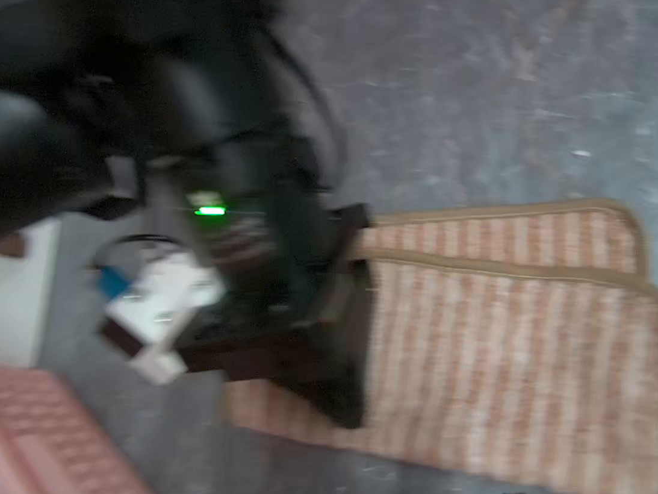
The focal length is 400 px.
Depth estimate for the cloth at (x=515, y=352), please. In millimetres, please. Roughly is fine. 199
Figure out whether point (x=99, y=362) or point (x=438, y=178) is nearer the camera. point (x=438, y=178)
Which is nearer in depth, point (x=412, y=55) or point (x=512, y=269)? point (x=512, y=269)
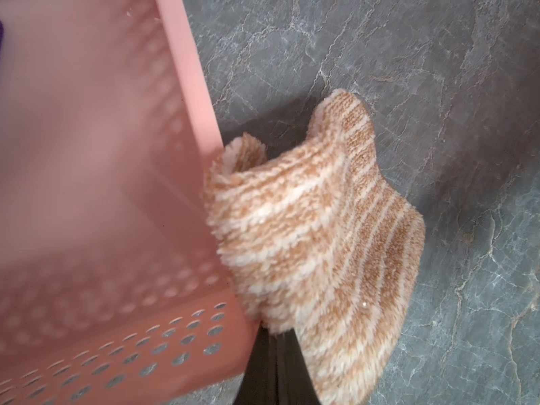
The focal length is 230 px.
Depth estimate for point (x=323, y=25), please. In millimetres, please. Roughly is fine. 194
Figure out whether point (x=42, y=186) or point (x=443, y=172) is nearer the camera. point (x=42, y=186)
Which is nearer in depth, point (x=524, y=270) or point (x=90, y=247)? point (x=90, y=247)
